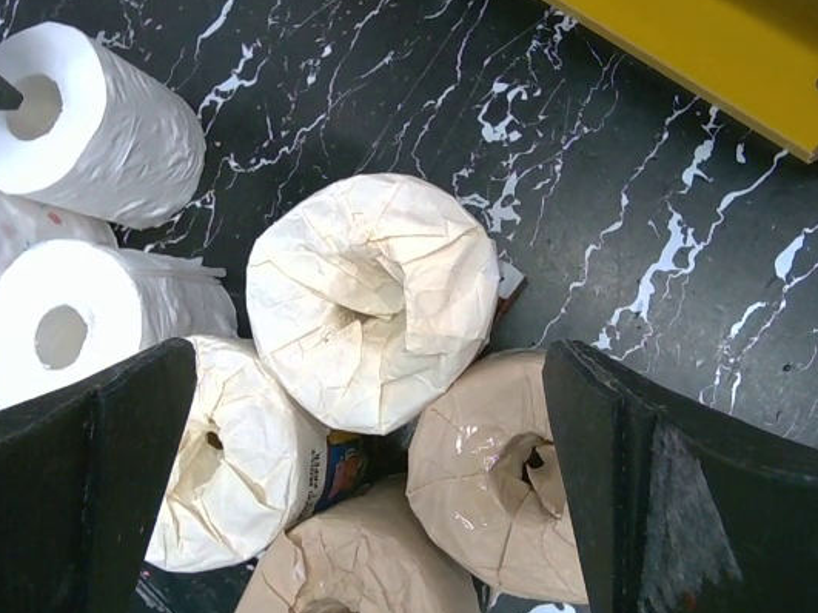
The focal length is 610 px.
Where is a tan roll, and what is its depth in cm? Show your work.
Location: (504, 525)
Edge pixels: (466, 373), (505, 592)
Span in the image = √((505 - 466)² + (592 - 373)²) = 222 px
Actual span ≈ 8.9 cm
Distance = focal length · actual span / span in the image = 610 · 8.9 / 222 = 24.5 cm
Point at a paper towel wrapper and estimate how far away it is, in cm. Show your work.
Location: (100, 144)
Edge pixels: (60, 206), (116, 56)
Span in the image = √((116 - 60)² + (206 - 56)²) = 160 px
Actual span ≈ 9.7 cm
Distance = focal length · actual span / span in the image = 610 · 9.7 / 160 = 37.0 cm
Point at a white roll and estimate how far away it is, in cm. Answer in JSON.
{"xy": [77, 307], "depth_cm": 32.9}
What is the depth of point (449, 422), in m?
0.256
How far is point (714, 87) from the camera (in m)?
0.340
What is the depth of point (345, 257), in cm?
26.8
